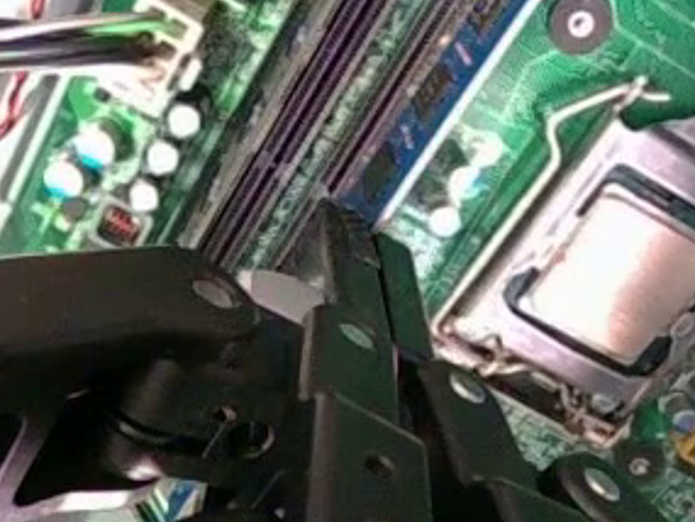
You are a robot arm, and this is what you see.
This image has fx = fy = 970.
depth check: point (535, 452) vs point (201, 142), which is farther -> Of point (535, 452) and point (201, 142), the camera is farther from point (535, 452).
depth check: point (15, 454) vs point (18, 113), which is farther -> Of point (15, 454) and point (18, 113), the camera is farther from point (18, 113).
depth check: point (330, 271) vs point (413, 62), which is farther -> Of point (330, 271) and point (413, 62), the camera is farther from point (413, 62).
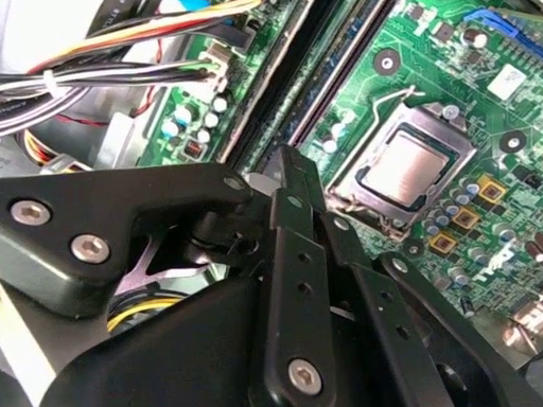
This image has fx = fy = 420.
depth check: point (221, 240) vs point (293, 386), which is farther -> Of point (221, 240) and point (293, 386), the camera is farther from point (221, 240).
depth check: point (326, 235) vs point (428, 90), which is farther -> Of point (326, 235) and point (428, 90), the camera is farther from point (428, 90).
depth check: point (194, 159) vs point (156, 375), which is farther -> Of point (194, 159) and point (156, 375), the camera is farther from point (194, 159).
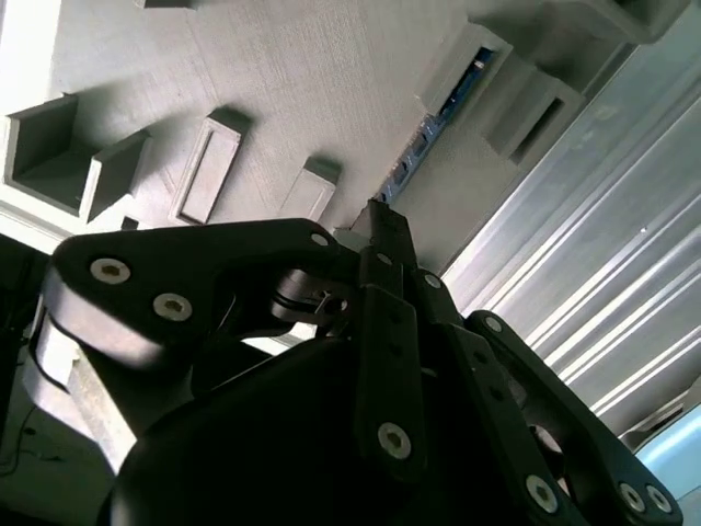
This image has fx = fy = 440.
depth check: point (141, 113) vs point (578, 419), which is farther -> Of point (141, 113) and point (578, 419), the camera is farther from point (141, 113).
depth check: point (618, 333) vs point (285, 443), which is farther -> Of point (618, 333) and point (285, 443), the camera is farther from point (618, 333).
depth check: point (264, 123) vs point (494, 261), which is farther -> Of point (264, 123) and point (494, 261), the camera is farther from point (494, 261).
